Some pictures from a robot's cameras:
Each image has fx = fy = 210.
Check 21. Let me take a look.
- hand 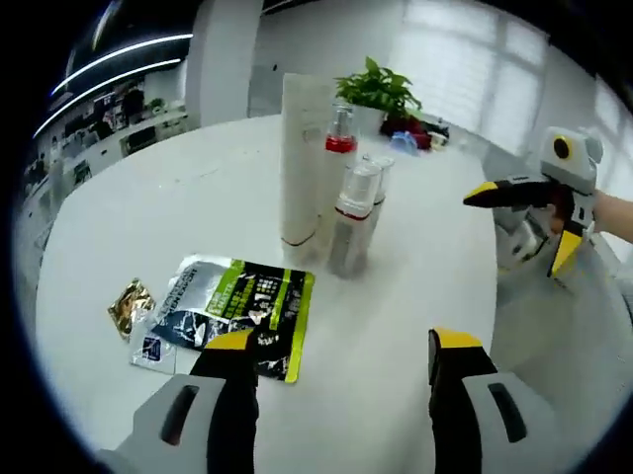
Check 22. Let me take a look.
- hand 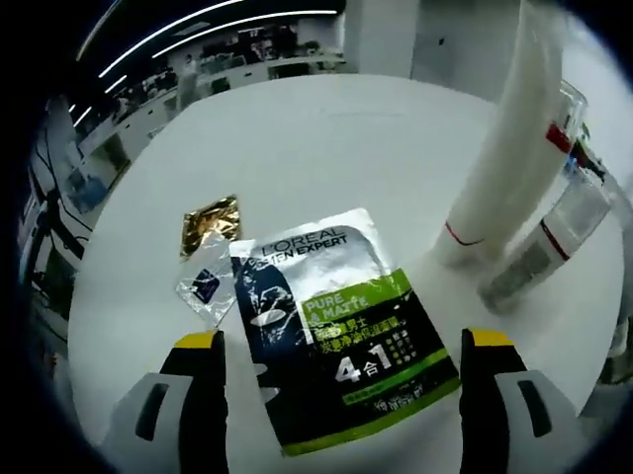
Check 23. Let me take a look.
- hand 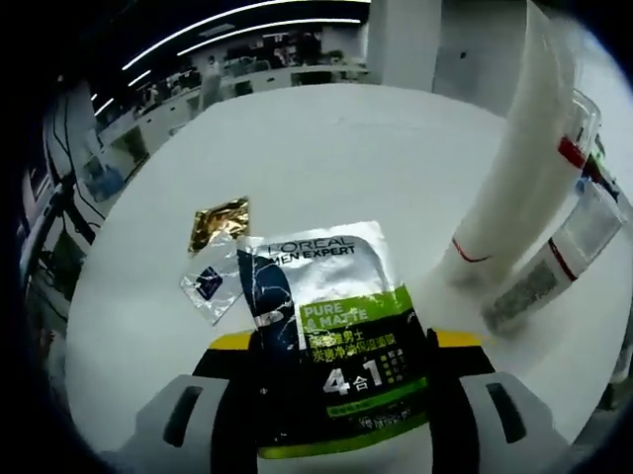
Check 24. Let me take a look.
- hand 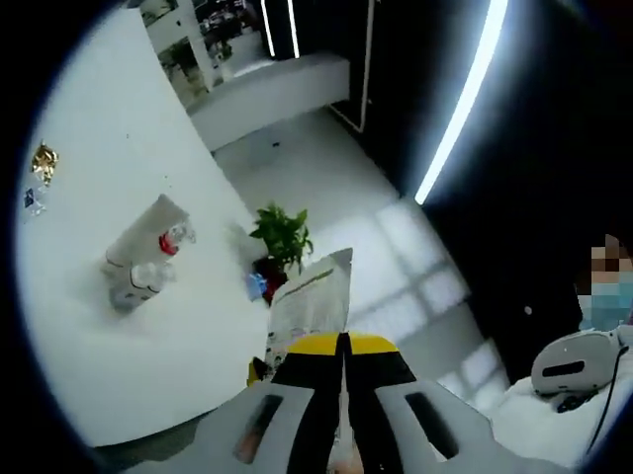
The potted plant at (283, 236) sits 103.9 cm from the camera.
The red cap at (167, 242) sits 22.4 cm from the camera.
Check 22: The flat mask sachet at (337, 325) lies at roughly 12.3 cm from the camera.
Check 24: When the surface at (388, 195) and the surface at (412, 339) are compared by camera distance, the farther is the surface at (388, 195).
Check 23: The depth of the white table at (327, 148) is 27.2 cm.
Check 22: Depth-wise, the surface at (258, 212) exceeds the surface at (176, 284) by 4.6 cm.
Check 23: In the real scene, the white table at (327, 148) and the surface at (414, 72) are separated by 258.9 cm, point to point.
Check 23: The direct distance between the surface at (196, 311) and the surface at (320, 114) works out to 41.4 cm.
